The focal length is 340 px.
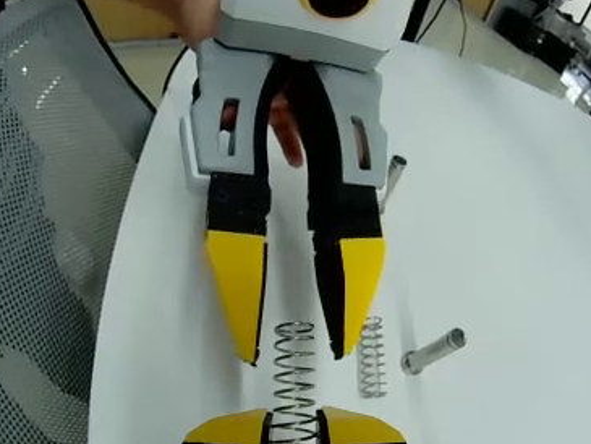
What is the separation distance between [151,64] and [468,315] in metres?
2.205

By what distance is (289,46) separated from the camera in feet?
0.429

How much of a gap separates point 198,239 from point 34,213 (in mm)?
121

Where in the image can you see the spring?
[297,384]

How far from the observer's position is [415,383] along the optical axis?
0.198 meters

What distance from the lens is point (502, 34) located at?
3.687m

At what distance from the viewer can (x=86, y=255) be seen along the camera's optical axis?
0.740 ft

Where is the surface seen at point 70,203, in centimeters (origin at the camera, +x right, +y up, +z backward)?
(-16.6, 1.9, -21.7)

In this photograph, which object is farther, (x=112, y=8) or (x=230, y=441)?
(x=112, y=8)

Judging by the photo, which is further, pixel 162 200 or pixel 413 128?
pixel 413 128

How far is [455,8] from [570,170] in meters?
5.089

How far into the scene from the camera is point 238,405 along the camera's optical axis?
17.5 cm

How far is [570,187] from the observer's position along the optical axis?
38.3cm

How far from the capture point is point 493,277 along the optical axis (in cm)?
26.0

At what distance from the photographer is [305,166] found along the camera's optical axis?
29.7cm

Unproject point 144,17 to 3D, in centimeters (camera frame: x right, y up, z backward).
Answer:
(-100.1, 144.7, -190.1)

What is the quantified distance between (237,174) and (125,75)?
0.798 ft

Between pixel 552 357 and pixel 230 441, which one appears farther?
pixel 552 357
